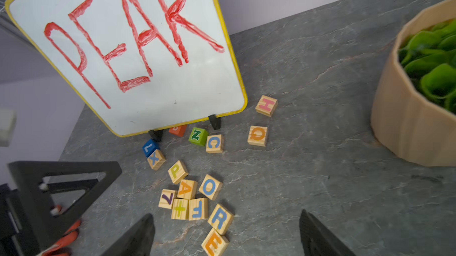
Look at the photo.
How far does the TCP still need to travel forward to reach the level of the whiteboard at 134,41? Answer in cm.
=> 23.4 cm
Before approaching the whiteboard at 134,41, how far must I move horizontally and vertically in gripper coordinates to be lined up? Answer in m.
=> left 0.149 m, up 0.085 m
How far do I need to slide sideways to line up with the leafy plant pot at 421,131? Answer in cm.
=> right 17.9 cm
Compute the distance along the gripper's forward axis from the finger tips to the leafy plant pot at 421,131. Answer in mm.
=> 77 mm
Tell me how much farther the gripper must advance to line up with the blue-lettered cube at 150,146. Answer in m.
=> 0.256 m
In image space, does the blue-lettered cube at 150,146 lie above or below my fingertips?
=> above
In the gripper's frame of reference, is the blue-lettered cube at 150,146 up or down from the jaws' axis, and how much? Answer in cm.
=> down 11.3 cm
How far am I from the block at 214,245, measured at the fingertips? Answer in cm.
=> 18.8 cm
